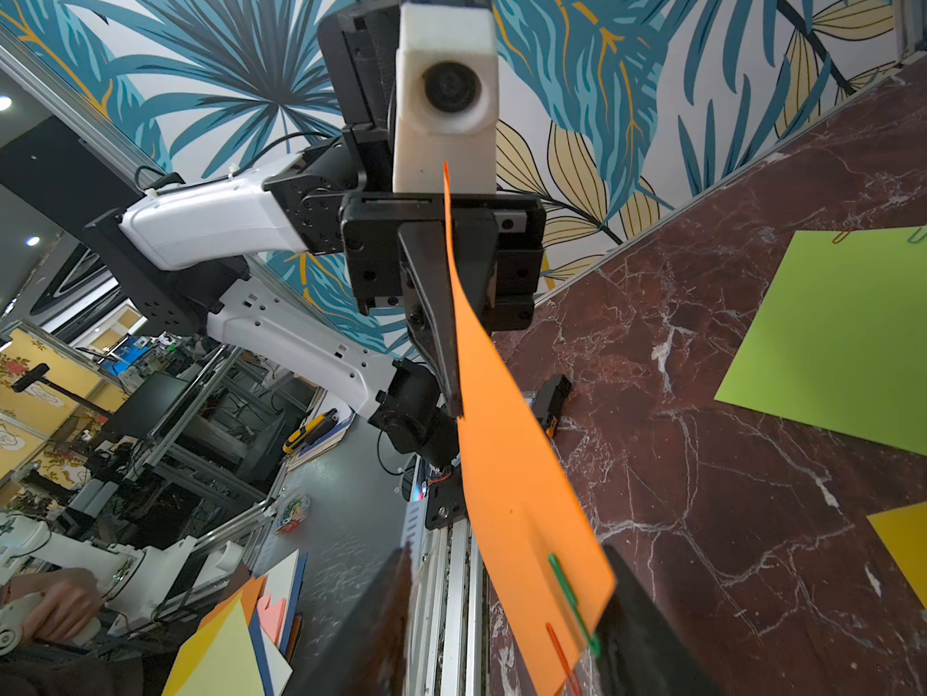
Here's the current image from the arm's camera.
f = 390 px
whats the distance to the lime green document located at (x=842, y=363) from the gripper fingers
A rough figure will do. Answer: The gap between the jaw tips and the lime green document is about 37 centimetres.
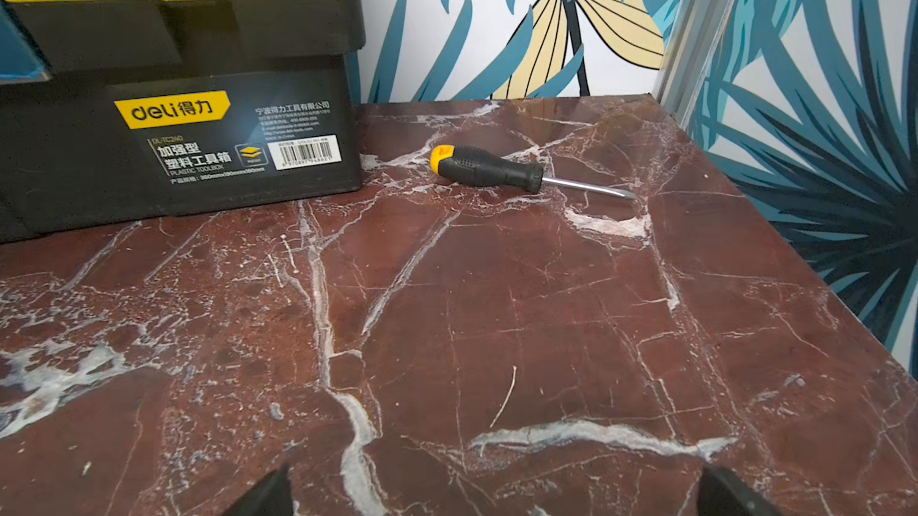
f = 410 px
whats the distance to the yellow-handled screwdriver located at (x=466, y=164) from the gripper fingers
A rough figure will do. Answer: The gap between the jaw tips and the yellow-handled screwdriver is about 25 centimetres.
